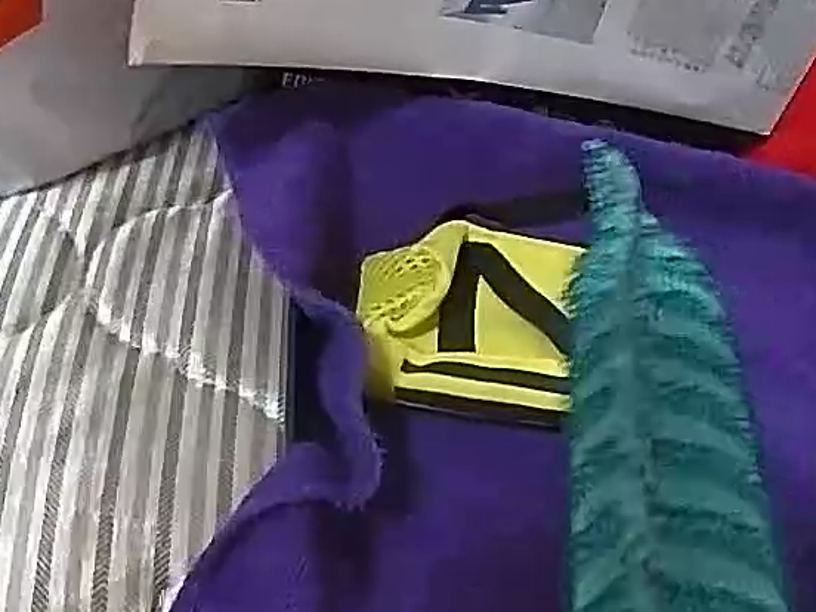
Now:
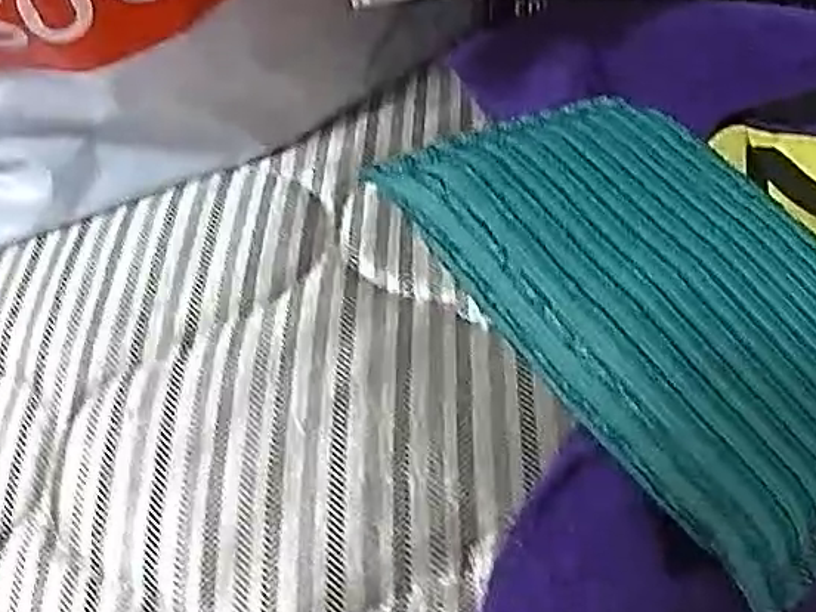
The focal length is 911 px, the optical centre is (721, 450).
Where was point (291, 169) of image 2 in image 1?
[53, 206]
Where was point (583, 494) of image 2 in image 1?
[259, 550]
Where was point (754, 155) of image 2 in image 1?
[468, 249]
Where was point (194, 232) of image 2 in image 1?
out of view
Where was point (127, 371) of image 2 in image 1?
out of view
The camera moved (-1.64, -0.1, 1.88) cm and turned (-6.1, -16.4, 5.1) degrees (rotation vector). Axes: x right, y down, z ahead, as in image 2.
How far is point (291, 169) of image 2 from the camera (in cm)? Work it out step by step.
In image 1: (53, 206)
Lens distortion: too large to triangulate
Estimated depth ≈ 26.0 cm
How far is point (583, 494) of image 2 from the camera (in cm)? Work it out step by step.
In image 1: (259, 550)
Lens distortion: too large to triangulate
Estimated depth ≈ 17.1 cm
